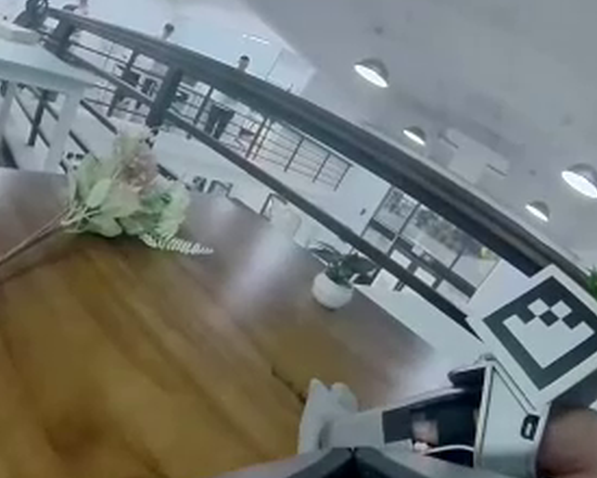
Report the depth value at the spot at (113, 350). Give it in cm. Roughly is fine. about 23 cm
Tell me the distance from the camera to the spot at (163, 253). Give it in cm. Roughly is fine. about 40 cm
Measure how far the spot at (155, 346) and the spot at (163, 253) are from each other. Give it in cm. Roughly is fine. about 17 cm
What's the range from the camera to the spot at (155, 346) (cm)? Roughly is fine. about 26 cm
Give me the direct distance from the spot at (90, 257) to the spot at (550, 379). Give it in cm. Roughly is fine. about 39 cm
